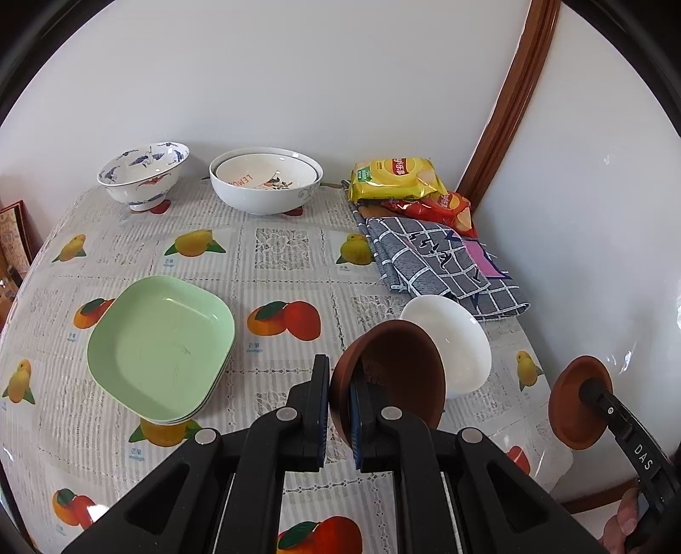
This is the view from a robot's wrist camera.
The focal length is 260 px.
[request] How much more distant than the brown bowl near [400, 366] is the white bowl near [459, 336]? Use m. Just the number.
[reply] 0.160
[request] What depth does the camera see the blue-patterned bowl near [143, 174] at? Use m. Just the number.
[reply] 0.370
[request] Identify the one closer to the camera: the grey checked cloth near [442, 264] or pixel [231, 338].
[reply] pixel [231, 338]
